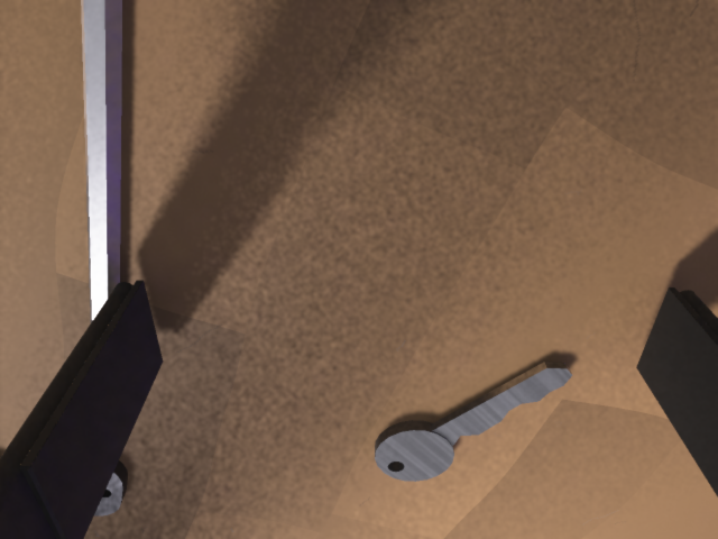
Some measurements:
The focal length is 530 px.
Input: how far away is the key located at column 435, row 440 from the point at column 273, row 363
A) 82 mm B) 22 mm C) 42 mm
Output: C) 42 mm
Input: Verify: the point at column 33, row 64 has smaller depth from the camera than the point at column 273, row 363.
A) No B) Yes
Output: B) Yes
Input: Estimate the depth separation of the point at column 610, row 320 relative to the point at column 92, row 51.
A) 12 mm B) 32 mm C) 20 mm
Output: B) 32 mm
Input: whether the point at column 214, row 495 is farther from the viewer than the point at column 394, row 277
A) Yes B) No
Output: A) Yes
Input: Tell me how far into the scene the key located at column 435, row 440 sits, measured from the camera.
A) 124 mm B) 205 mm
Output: A) 124 mm
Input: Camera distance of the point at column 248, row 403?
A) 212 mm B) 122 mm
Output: B) 122 mm
